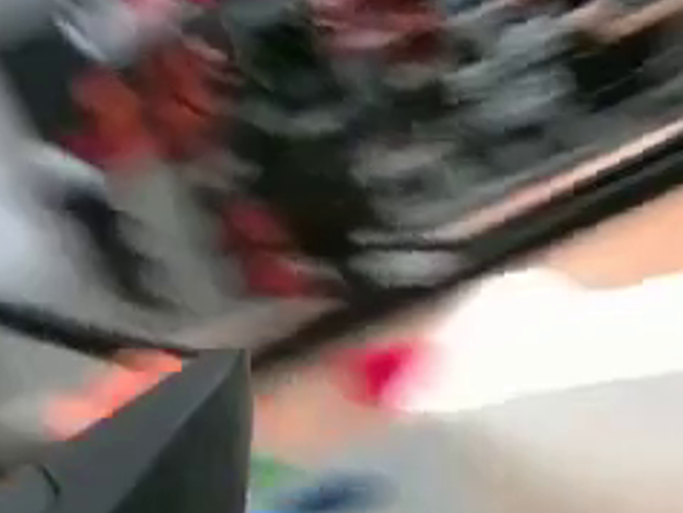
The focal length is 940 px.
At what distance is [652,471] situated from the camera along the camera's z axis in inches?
14.23

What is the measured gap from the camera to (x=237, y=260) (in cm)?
282.0

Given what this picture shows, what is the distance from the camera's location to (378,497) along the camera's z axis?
0.390 meters

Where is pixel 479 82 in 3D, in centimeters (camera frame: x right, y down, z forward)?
(34.2, -42.7, 224.2)

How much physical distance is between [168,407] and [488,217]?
76.1 cm

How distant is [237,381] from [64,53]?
13.509ft

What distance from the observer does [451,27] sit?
220.6 centimetres

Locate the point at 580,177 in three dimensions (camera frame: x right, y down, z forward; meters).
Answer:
(0.218, -0.072, 0.826)

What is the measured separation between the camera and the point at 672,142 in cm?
77.8

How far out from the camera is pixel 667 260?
0.610 m

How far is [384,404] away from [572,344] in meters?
0.170

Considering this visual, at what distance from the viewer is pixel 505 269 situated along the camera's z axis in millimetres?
740

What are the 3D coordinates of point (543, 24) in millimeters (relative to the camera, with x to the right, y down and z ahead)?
(491, -561, 2198)

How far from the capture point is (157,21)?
258.9 centimetres

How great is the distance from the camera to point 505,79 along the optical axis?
2231mm

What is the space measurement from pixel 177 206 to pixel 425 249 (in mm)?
2084

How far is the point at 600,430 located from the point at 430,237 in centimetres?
44.6
